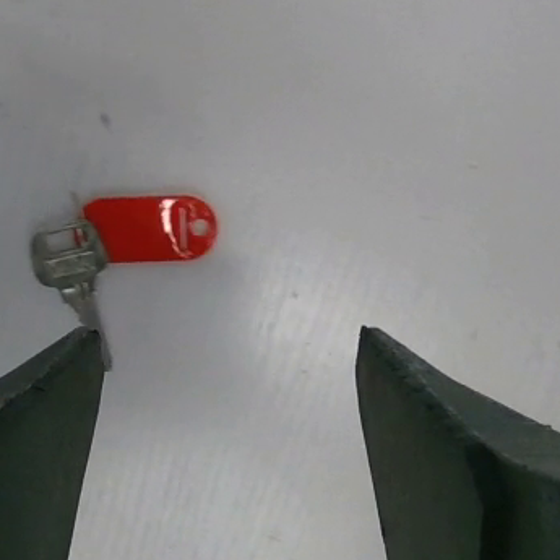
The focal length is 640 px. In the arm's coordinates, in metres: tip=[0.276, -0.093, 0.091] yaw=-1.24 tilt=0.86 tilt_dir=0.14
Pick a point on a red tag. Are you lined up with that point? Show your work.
Red tag: pixel (153, 229)
Spot straight below the gripper: (187, 304)
Gap right in the picture ≈ -0.012 m
Gap up in the picture ≈ 0.026 m
Picture right, in the arm's axes = (cos(yaw), sin(yaw)) = (cos(-1.24), sin(-1.24)) = (0.325, -0.946)
Picture up, in the arm's axes = (-sin(yaw), cos(yaw)) = (0.946, 0.325)
Move = gap right * picture right + gap up * picture up = -0.012 * (0.325, -0.946) + 0.026 * (0.946, 0.325) = (0.021, 0.020) m
Target = tip + move = (0.276, -0.093) + (0.021, 0.020) = (0.297, -0.073) m
Length of the move = sqrt(0.021^2 + 0.020^2) = 0.029 m
Lined up (within 0.02 m)? 0.029 >= 0.02, so no
